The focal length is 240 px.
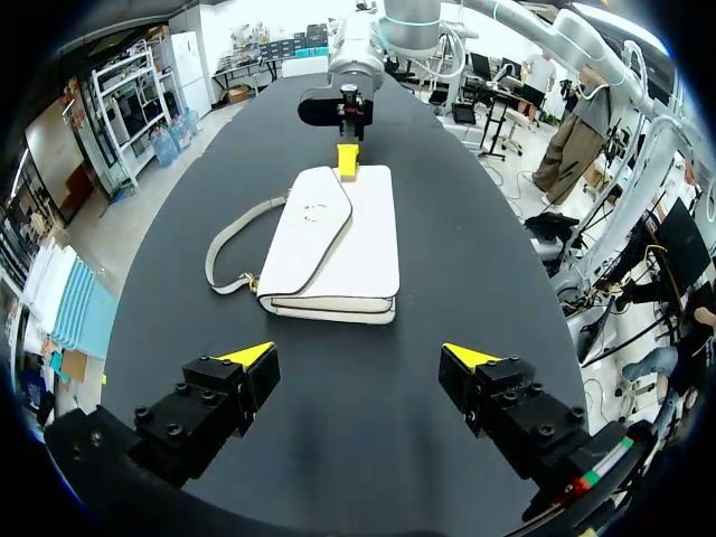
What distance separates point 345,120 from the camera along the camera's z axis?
1.052ft

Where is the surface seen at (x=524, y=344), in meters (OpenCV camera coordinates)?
(0.199, 0.092, 0.222)

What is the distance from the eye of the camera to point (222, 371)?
2.78 inches

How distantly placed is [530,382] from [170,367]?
334 millimetres

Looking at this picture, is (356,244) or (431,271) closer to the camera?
(356,244)

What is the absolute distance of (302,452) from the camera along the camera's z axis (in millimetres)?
167

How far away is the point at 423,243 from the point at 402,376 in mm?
174

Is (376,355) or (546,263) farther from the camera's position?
(546,263)

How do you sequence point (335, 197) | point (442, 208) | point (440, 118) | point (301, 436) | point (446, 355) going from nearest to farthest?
point (446, 355), point (301, 436), point (335, 197), point (442, 208), point (440, 118)

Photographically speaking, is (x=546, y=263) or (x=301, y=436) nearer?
(x=301, y=436)

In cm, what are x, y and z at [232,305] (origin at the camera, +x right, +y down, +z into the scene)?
(-15.1, 4.7, 25.5)

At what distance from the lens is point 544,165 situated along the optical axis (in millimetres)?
1572

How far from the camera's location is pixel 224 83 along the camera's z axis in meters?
3.26

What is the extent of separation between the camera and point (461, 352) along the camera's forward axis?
92mm

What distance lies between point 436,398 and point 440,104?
7.759ft

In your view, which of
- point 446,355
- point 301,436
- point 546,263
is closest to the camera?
point 446,355

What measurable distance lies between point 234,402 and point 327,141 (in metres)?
0.54

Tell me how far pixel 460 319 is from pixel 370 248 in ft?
0.42

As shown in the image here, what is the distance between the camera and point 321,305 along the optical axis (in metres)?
0.22

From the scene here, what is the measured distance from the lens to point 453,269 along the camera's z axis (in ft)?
0.93

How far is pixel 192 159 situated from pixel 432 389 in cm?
310.1

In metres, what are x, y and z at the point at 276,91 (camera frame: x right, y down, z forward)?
(-0.402, -0.874, 0.890)

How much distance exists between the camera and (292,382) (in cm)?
20.8
